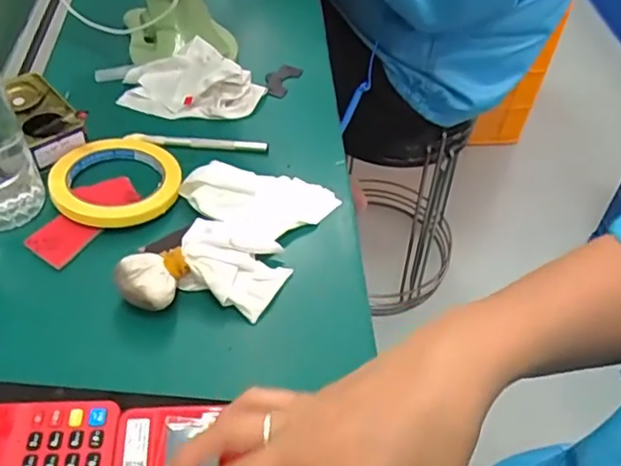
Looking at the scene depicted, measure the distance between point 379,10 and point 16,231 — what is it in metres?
0.566

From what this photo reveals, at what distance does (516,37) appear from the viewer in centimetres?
83.3

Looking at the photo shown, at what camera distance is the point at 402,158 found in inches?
40.30

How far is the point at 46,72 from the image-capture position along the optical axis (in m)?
0.612

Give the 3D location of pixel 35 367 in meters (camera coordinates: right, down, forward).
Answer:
(-0.178, 0.087, 0.381)

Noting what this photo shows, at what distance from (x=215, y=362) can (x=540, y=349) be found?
8.06 inches

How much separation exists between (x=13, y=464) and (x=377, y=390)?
0.202m

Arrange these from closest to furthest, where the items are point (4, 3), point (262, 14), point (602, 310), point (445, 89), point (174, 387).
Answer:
1. point (602, 310)
2. point (174, 387)
3. point (262, 14)
4. point (445, 89)
5. point (4, 3)

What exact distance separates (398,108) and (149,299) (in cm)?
60.0

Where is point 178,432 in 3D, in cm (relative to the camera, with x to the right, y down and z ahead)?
(-7.4, 11.2, 33.3)

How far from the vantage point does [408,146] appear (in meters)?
0.994

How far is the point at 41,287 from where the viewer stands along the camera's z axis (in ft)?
1.408

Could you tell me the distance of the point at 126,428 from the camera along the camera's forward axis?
0.334m

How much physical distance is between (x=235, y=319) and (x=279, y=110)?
0.827 feet

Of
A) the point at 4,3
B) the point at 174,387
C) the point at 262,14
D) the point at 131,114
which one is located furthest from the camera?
the point at 4,3

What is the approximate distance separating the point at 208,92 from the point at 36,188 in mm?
185

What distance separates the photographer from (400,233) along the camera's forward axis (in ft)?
4.822

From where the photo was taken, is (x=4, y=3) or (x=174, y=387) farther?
(x=4, y=3)

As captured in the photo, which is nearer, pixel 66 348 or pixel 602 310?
pixel 602 310

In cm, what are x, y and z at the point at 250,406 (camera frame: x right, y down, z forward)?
(-3.1, 8.8, 30.1)

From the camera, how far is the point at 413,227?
4.832 ft

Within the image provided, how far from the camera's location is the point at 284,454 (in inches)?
10.51
